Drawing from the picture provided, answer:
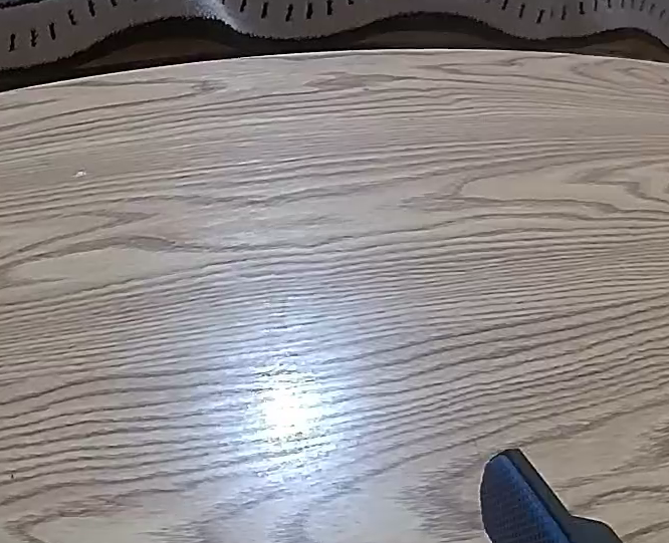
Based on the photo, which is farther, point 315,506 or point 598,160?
point 598,160

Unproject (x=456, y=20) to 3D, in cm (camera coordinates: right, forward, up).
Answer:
(20.6, 92.1, 39.7)

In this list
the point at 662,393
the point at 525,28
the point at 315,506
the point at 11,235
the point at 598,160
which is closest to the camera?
the point at 315,506

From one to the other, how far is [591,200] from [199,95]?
27.2 cm

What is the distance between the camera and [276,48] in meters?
0.88

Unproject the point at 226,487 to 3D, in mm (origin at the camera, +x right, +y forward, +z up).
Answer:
(-37, 209, -77)

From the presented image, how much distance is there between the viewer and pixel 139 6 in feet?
2.56

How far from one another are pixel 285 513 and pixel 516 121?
324 millimetres

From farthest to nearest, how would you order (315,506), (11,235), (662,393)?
(11,235), (662,393), (315,506)

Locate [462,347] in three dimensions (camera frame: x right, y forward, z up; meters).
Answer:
(0.057, 0.267, -0.033)

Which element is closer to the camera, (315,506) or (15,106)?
(315,506)

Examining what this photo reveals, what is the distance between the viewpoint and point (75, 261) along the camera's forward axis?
286 millimetres

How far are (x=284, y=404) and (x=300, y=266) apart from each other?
3.13 inches

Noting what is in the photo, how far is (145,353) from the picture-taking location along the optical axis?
250mm

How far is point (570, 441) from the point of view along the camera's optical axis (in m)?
0.23

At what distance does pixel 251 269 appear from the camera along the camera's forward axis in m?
0.29

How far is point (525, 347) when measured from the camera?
0.27 metres

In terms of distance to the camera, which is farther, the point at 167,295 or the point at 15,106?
the point at 15,106

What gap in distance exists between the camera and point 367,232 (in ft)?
1.05

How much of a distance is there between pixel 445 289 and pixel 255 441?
119 mm

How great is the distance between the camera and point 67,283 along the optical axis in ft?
0.90

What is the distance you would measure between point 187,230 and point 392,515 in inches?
6.98

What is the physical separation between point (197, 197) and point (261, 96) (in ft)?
0.40
